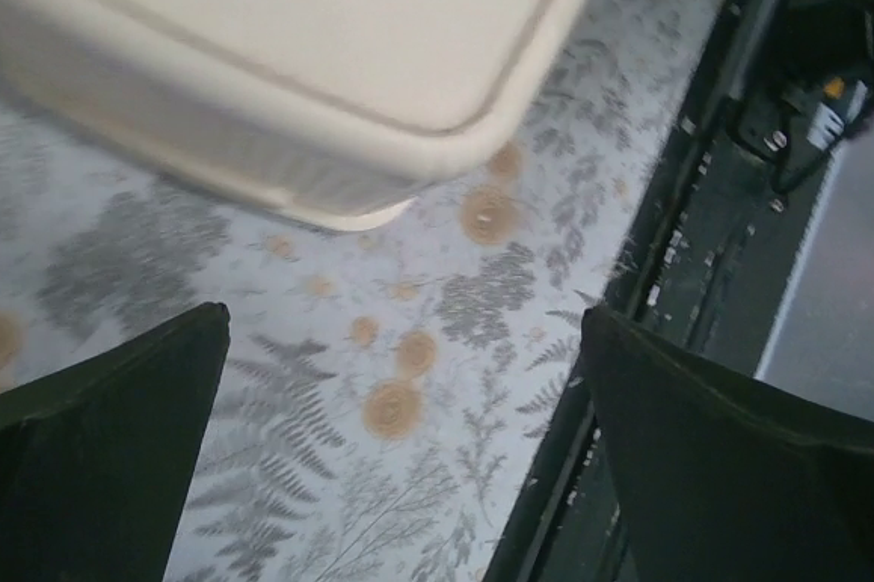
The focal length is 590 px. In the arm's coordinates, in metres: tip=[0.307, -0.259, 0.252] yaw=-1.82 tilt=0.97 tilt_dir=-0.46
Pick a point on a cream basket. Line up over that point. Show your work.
Cream basket: at (313, 42)
Spot straight below the gripper: (297, 292)
Gap right in the image ≈ -0.018 m (measured in the arm's xy plane; from this camera angle, the point appears right of the landing spot)
Gap up in the image ≈ 0.082 m
Image right, in the arm's axes = (cos(yaw), sin(yaw)) = (cos(-1.82), sin(-1.82)) = (-0.247, -0.969)
Image up, in the arm's axes = (-sin(yaw), cos(yaw)) = (0.969, -0.247)
Move = gap right · image right + gap up · image up = -0.018 · (-0.247, -0.969) + 0.082 · (0.969, -0.247) = (0.084, -0.003) m
Goal = tip + move = (0.307, -0.259) + (0.084, -0.003) = (0.391, -0.262) m
Length of the move = √(0.084² + (-0.003)²) = 0.084 m
Lined up already (within 0.02 m)? 0.084 ≥ 0.02, so no
